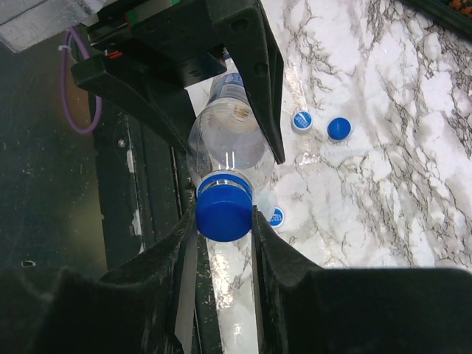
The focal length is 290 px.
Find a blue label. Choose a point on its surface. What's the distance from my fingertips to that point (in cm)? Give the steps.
Where the fingertips would meet: pixel (226, 216), depth ≈ 14.9 cm
Blue label: pixel (302, 119), depth ≈ 40.6 cm
Forward = object depth - fingertip depth = 40.6 - 14.9 = 25.7 cm
Right of the fingertips ≈ 9.7 cm
Down from the fingertips ≈ -10.2 cm
Distance = sqrt(forward^2 + right^2 + down^2) = sqrt(25.7^2 + 9.7^2 + (-10.2)^2) = 29.3 cm
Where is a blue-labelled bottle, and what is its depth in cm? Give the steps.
Location: (230, 158)
Edge pixels: (187, 157), (268, 144)
Size in the image = sqrt((268 - 187)^2 + (157 - 144)^2) = 82 px
Actual size ≈ 5.4 cm
Depth = focal length * actual size / size in the image = 290 * 5.4 / 82 = 19.1 cm
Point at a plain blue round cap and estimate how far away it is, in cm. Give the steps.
Location: (340, 125)
Edge pixels: (327, 128), (350, 128)
Size in the image = 350 - 327 = 23 px
Actual size ≈ 3.1 cm
Depth = focal length * actual size / size in the image = 290 * 3.1 / 23 = 39.1 cm
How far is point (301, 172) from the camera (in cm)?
41.5
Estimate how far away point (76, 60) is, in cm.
48.2
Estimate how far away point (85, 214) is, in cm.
45.3
